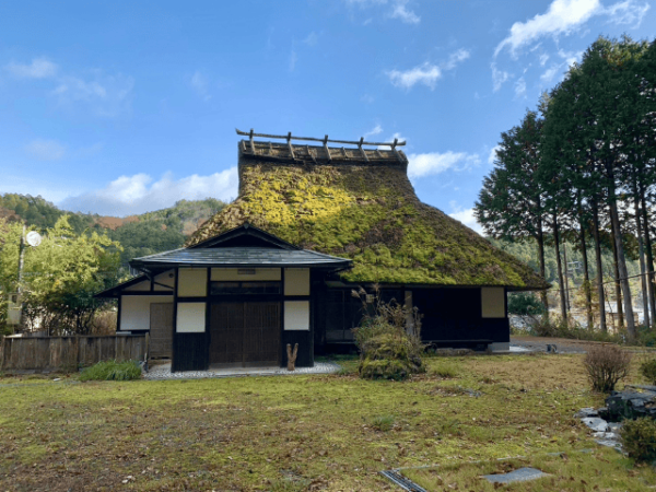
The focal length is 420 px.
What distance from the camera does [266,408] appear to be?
688 centimetres

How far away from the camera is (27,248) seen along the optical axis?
16000 millimetres

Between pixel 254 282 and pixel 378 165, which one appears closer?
pixel 254 282

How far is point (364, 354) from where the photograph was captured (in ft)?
35.2

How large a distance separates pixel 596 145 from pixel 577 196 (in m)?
2.42

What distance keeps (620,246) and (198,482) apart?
66.7ft

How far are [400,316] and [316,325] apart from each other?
389cm

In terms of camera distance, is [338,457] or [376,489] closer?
[376,489]

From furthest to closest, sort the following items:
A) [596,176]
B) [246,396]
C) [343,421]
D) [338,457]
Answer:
[596,176]
[246,396]
[343,421]
[338,457]

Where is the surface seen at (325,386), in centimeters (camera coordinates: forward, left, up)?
(885, 6, -296)

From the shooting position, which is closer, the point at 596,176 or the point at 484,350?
the point at 484,350

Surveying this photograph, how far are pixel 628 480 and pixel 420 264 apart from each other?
34.2 ft

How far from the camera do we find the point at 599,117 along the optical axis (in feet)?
58.6

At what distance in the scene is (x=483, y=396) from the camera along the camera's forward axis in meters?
7.62

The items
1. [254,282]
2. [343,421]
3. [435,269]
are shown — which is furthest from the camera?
[435,269]

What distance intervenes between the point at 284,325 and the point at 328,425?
230 inches

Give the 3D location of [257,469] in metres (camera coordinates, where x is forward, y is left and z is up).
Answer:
(4.22, 0.71, -2.25)

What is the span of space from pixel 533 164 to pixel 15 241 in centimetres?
2534

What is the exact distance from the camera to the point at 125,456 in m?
4.62

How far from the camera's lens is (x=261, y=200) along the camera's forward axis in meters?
16.3

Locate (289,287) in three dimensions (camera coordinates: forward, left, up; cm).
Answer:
(1165, 108, -114)

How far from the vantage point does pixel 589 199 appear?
65.4 feet

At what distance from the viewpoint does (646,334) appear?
1722cm
